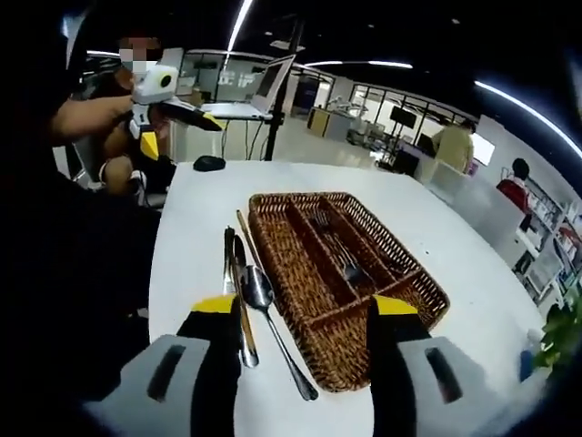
Question: Along the viewing direction, how far away is the point at <241, 165>? Give it in centimetres.
Answer: 58.3

Question: How far off is the point at <210, 95> from whoever took this picture? Give it in centimetres.
Answer: 492.2

Question: What is the distance between the camera and the point at <300, 100>? Give it in centimetres.
Answer: 545.1

Question: Is the point at <347, 66> or the point at <155, 273> the nearer one?
Answer: point at <155, 273>

Question: Guess how far the point at <425, 226> is from the lens. Give it in centimetres.
Answer: 54.7

Question: how far between the point at <300, 100> and the point at <425, 226>
Give it in centimetres.
Answer: 612.3

Question: If I'm looking through this camera, how far away is the point at <397, 183>? Give it in centimetres.
Answer: 83.8

